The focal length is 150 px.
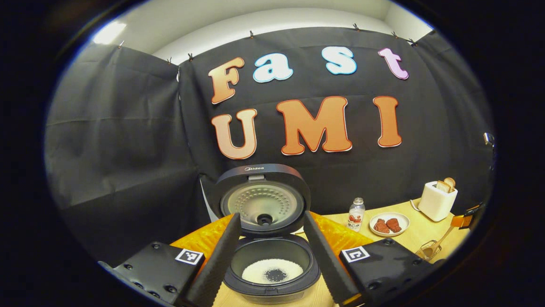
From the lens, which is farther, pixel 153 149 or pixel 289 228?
pixel 153 149

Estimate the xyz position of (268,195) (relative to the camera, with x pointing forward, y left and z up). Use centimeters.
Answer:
(33.7, 0.9, -11.1)

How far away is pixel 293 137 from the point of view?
0.74 metres

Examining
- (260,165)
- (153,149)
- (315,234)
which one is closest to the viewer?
(315,234)

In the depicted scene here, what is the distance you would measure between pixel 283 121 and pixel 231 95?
376mm

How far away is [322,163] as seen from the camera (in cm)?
72.0

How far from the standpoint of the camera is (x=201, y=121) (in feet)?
3.06

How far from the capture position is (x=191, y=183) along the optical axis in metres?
0.92

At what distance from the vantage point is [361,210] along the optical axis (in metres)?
0.46

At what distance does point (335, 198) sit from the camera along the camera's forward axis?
2.368ft

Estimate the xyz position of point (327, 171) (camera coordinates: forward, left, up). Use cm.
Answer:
(71.5, -27.6, -10.1)

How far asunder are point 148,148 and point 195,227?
694mm

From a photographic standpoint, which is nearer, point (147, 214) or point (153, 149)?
point (147, 214)

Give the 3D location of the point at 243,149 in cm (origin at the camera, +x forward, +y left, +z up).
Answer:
(85.9, 16.9, 2.6)

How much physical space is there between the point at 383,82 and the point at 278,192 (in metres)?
0.77

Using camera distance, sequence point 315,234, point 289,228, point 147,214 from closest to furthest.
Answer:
point 315,234 < point 289,228 < point 147,214

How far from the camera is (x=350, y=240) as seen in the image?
78 mm

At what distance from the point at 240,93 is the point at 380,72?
79.7cm

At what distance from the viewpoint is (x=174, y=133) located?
84.5cm

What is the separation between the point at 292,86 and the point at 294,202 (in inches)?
25.36

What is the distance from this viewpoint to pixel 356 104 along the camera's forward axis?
1.997 ft

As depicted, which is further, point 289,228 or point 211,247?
point 289,228

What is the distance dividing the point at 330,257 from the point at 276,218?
1.082 feet
